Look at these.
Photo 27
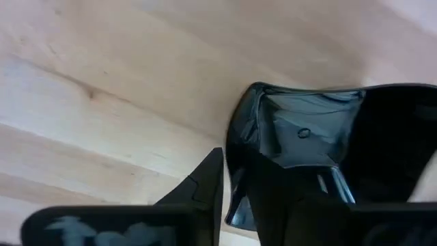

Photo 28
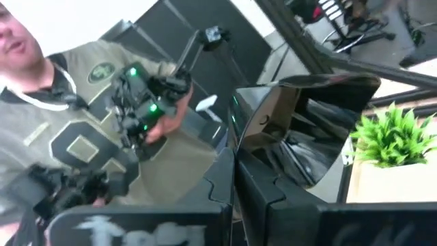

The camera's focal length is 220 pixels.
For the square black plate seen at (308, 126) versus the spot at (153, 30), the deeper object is the spot at (153, 30).
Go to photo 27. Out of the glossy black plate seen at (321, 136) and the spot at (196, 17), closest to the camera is the spot at (196, 17).
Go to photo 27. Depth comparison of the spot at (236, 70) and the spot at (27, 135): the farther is the spot at (27, 135).
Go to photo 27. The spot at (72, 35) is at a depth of 0.100 m.
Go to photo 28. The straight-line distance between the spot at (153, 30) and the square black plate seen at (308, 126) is 2.688 m.
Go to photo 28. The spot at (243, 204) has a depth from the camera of 0.088 m.
